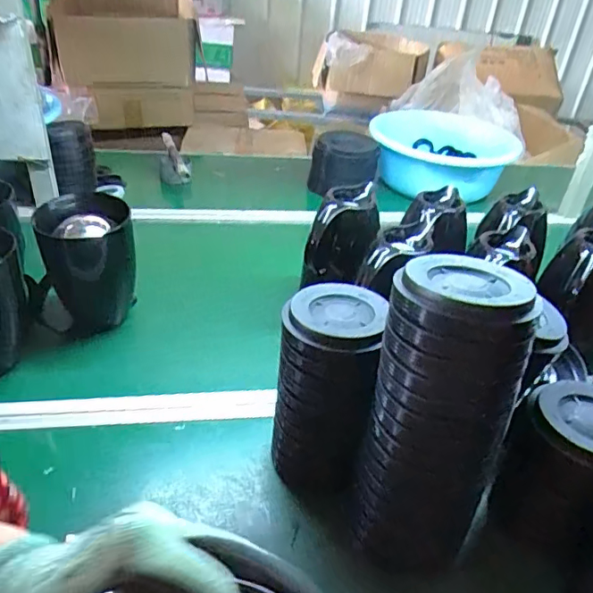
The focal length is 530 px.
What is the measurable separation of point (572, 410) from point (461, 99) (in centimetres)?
172.9

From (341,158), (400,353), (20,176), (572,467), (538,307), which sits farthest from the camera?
(341,158)

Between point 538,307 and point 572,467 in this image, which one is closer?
point 538,307

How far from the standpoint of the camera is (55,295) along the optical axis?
2.585ft

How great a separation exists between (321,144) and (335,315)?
2.554ft

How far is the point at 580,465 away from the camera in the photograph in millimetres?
527

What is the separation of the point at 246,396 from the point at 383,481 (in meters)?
0.25

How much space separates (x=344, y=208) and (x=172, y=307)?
335 millimetres

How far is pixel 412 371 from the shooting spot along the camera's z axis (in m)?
0.47

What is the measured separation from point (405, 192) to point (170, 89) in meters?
0.89

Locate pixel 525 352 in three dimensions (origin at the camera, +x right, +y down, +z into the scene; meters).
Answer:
(0.187, 0.046, 0.431)

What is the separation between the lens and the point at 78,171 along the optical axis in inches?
44.46

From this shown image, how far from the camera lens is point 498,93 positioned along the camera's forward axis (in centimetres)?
192.3

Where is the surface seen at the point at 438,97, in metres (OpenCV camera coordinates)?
(0.551, -0.774, 2.057)

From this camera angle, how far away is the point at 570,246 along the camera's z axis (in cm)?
82.2

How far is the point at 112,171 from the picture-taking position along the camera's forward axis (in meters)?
1.21

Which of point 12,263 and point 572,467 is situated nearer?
point 572,467

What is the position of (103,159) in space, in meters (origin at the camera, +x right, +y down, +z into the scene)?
(-0.451, -0.320, 1.232)

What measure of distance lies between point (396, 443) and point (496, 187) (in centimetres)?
100.6

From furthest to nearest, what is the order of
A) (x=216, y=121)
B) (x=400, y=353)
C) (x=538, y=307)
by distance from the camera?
(x=216, y=121), (x=400, y=353), (x=538, y=307)

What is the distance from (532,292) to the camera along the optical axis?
0.44m

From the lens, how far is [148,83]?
167.9cm

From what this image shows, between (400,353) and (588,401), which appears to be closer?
(400,353)
